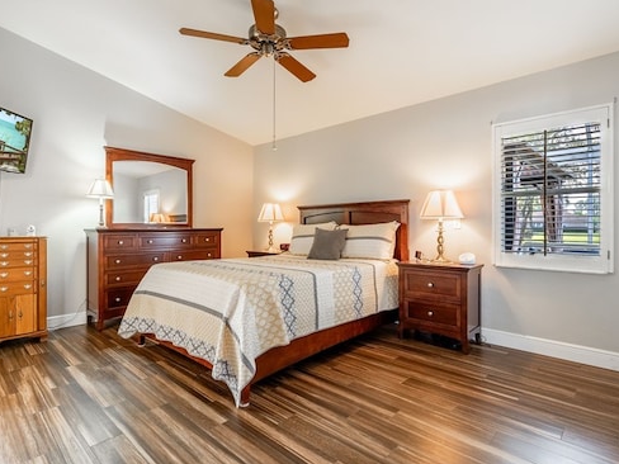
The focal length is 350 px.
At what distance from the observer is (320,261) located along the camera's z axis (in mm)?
3681

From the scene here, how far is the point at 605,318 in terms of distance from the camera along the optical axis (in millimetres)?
2866

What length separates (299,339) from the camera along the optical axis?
8.88 ft

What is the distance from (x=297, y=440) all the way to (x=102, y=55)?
4237mm

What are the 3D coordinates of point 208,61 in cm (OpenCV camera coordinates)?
(-106, -179, 370)

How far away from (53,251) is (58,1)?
2496 mm

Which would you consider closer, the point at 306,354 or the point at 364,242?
the point at 306,354

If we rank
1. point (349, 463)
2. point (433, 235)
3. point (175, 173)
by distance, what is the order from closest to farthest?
point (349, 463)
point (433, 235)
point (175, 173)

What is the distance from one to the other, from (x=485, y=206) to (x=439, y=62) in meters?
1.43

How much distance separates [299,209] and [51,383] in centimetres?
347

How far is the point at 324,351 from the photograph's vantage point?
325 cm

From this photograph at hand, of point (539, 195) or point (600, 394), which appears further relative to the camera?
point (539, 195)

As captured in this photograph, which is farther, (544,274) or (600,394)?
(544,274)

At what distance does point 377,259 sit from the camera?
3.80 metres

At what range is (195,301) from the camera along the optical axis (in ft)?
8.63

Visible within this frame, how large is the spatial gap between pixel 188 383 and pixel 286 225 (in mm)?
3277

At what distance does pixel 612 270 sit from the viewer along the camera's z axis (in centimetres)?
282

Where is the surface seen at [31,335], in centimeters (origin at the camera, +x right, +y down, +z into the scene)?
(-267, 99, 340)

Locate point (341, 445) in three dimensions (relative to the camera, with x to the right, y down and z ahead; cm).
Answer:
(17, 110, 184)

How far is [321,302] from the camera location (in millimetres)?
2847

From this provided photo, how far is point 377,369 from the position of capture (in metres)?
2.83

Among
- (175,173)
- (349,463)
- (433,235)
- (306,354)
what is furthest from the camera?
(175,173)

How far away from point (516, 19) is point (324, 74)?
175cm
